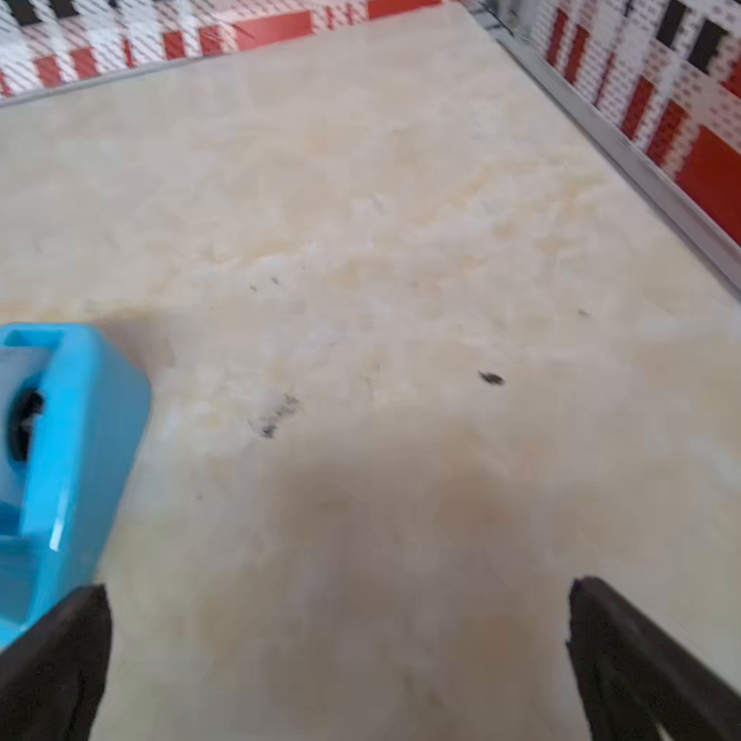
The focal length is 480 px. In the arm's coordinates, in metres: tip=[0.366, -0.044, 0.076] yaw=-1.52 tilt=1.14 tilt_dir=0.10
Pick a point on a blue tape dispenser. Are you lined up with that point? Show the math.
Blue tape dispenser: at (45, 406)
Going straight down, the gripper lands at: (350, 673)
Offset right in the image ≈ -0.103 m
Offset up in the image ≈ 0.070 m
Image right, in the arm's axes = (cos(yaw), sin(yaw)) = (cos(-1.52), sin(-1.52)) = (0.051, -0.999)
Image up, in the arm's axes = (-sin(yaw), cos(yaw)) = (0.999, 0.051)
Move = offset right × image right + offset up × image up = -0.103 × (0.051, -0.999) + 0.070 × (0.999, 0.051) = (0.065, 0.106) m
Target = tip + move = (0.366, -0.044) + (0.065, 0.106) = (0.431, 0.062) m
Length of the move = √(0.065² + 0.106²) = 0.124 m
Lined up (within 0.02 m)? 0.124 ≥ 0.02, so no
